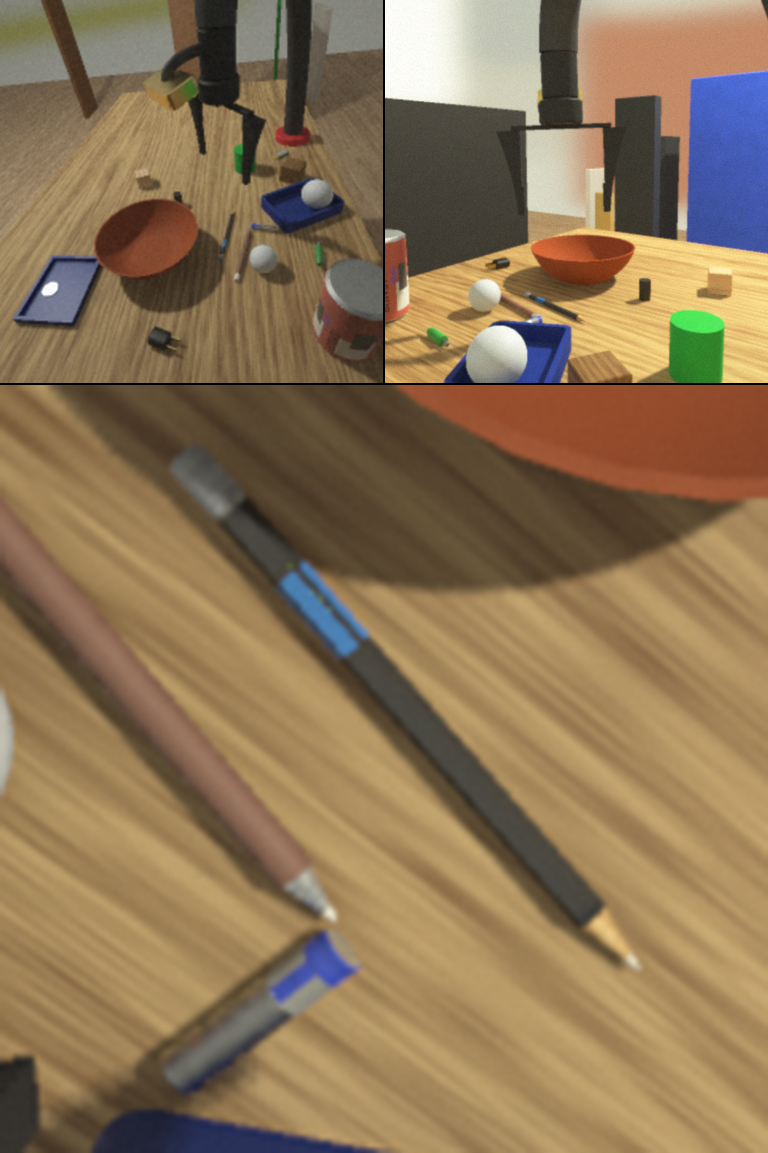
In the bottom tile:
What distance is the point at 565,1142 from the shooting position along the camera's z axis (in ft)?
0.978

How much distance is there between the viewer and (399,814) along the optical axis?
28.4cm

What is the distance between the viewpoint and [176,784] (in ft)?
0.936

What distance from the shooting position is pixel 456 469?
268mm

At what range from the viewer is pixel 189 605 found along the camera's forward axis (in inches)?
10.91

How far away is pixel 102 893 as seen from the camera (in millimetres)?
292
